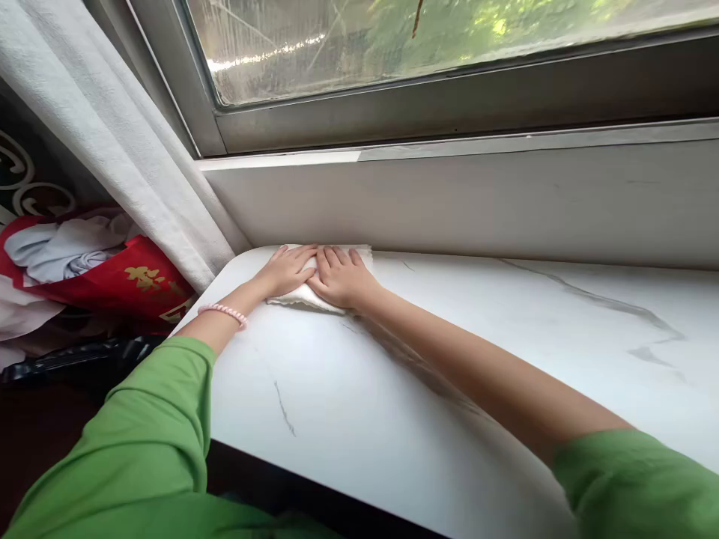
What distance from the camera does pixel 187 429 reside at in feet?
0.497

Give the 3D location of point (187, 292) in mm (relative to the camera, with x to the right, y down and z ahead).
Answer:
(-327, 59, 396)

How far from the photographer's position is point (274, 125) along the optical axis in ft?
1.250

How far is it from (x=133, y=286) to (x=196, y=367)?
241mm

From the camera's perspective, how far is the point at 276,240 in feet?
1.538

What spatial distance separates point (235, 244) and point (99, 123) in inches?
11.90

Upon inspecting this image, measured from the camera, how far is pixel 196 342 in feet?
0.648

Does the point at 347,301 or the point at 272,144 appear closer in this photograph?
the point at 347,301

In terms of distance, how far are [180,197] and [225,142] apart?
0.196 meters

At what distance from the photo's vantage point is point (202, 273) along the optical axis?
0.376 meters

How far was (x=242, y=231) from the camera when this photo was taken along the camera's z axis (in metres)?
0.456

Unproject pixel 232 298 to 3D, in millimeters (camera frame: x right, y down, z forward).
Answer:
(-162, 52, 288)

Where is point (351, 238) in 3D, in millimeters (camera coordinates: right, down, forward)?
(-14, -71, 446)

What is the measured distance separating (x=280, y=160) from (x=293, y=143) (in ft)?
0.293

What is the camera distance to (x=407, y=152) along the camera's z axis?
0.351 metres

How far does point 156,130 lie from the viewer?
10.21 inches

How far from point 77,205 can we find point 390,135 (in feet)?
1.870

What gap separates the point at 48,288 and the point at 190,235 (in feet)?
0.732

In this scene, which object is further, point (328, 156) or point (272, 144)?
point (272, 144)

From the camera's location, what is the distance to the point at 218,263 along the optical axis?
415mm
